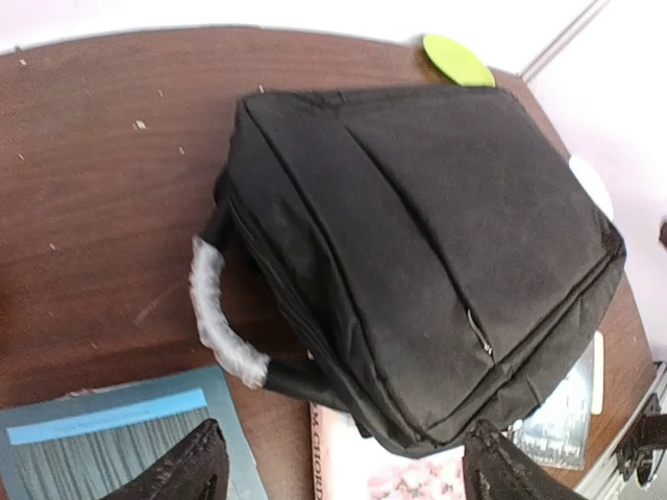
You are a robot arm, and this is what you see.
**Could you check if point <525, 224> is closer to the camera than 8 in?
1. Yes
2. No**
2

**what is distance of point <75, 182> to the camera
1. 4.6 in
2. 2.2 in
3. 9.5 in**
3

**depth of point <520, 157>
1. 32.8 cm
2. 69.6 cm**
1

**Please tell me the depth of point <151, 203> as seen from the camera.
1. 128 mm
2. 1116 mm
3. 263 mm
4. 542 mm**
3

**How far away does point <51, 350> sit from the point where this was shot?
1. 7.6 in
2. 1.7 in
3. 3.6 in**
1

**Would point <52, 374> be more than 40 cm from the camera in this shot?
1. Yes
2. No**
2

